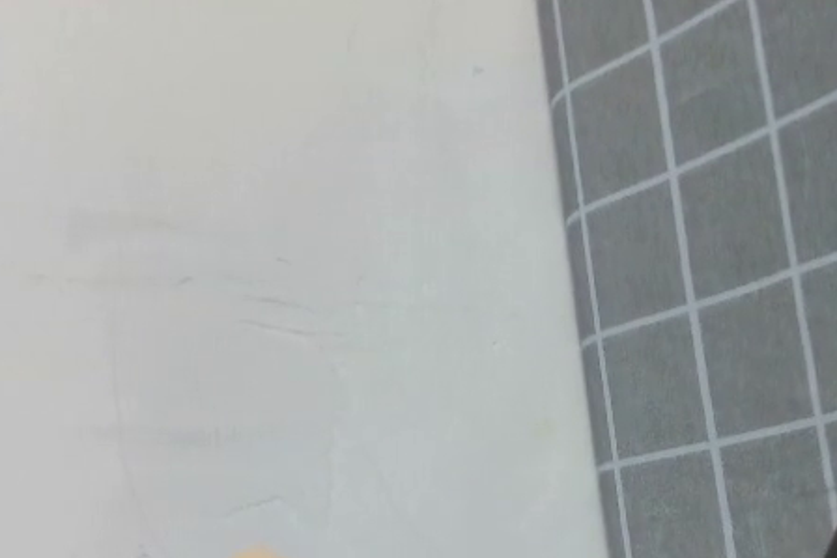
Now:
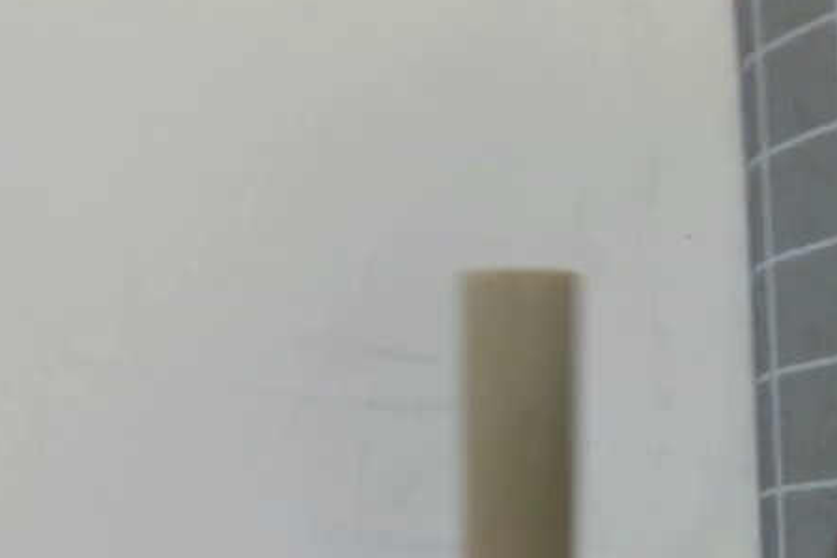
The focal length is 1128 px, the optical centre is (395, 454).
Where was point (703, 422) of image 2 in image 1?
[512, 272]
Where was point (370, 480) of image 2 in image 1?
[125, 365]
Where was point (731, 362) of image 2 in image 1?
[538, 205]
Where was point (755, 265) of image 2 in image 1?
[553, 94]
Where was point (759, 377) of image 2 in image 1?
[568, 217]
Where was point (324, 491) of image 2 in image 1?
[67, 382]
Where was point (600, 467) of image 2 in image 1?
[400, 329]
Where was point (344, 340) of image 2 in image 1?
[74, 206]
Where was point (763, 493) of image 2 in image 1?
[583, 342]
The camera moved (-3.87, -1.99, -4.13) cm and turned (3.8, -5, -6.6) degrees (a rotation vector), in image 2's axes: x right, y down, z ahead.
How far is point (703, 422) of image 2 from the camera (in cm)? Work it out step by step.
Match in image 1: (512, 272)
Lens distortion: small
Corrected for the turn = (512, 272) rotated by (-3.8, 5, 6.6) degrees = (627, 366)
Parallax in x = 627 - 703 = -76 px
Pixels from centre = 627 - 395 = 232 px
Depth = (focal length · move right - pixels from centre · move ahead) / parallax = (1128 · (-3.87) - 232 · (-4.13)) / (-76) = (-4365.36 - (-958.16)) / (-76) = -3407.2 / (-76) = 44.8 cm
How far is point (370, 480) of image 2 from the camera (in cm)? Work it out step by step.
Match in image 1: (125, 365)
Lens distortion: small
Corrected for the turn = (125, 365) rotated by (-3.8, 5, 6.6) degrees = (235, 417)
Parallax in x = 235 - 370 = -135 px
Pixels from centre = 235 - 395 = -160 px
Depth = (focal length · move right - pixels from centre · move ahead) / parallax = (1128 · (-3.87) - (-160) · (-4.13)) / (-135) = (-4365.36 - 660.8) / (-135) = -5026.16 / (-135) = 37.2 cm
